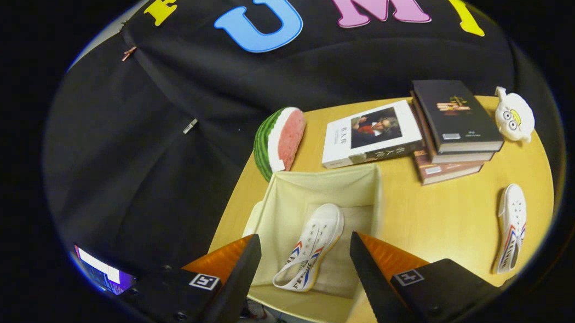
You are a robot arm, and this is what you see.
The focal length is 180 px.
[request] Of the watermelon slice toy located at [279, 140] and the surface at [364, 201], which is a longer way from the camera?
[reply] The watermelon slice toy located at [279, 140].
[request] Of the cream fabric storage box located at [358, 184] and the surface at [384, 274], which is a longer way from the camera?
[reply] The cream fabric storage box located at [358, 184].
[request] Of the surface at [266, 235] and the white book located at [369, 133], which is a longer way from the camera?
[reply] The white book located at [369, 133].
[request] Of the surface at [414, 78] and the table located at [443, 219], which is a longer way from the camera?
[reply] The surface at [414, 78].
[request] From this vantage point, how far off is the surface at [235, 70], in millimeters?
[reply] Approx. 701 millimeters.
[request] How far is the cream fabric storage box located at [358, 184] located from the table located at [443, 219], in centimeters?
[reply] Approx. 22.9 centimeters.
